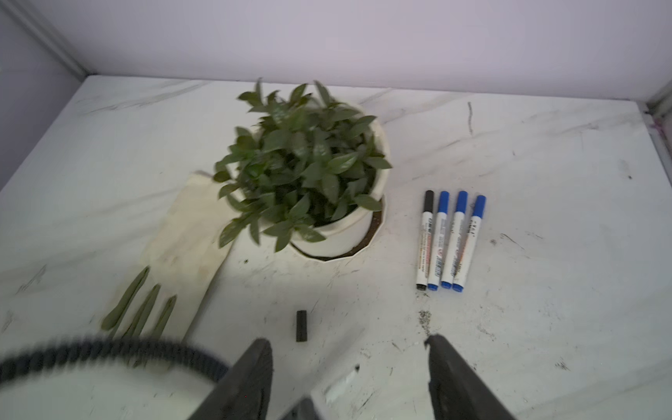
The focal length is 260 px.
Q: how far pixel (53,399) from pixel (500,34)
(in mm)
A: 771 millimeters
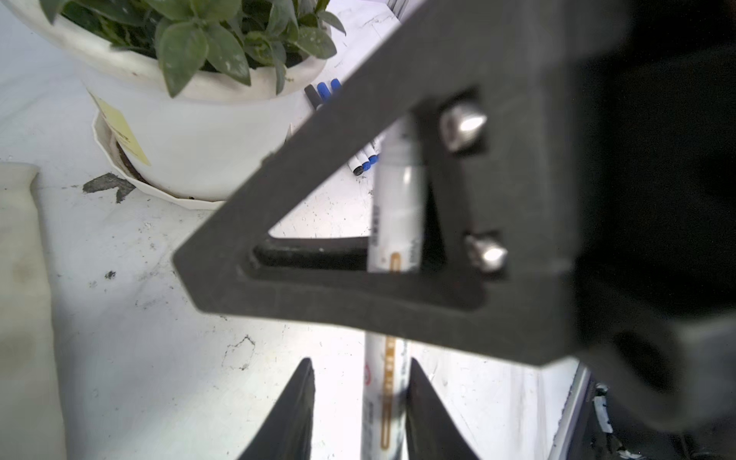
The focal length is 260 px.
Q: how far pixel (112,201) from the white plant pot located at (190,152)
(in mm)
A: 99 millimeters
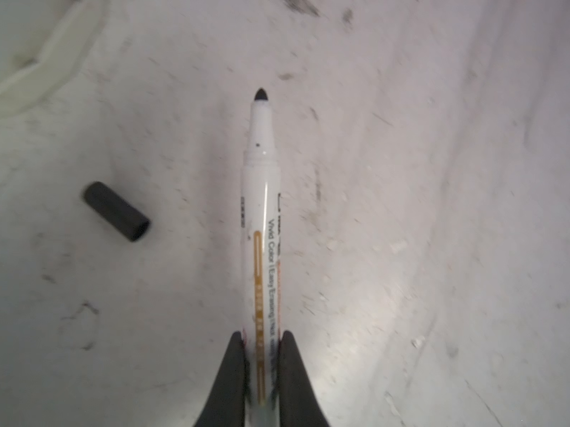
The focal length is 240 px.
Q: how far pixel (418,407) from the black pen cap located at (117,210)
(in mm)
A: 180 millimeters
